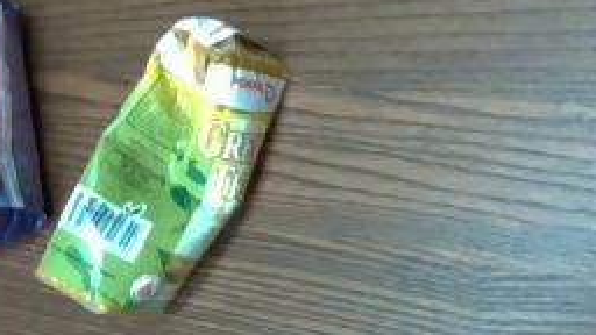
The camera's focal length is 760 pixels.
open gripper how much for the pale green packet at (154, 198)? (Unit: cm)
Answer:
It measures about 6.5 cm.
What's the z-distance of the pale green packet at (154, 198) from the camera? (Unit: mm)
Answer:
Around 328 mm.
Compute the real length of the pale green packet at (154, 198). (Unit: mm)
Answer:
129 mm end to end.
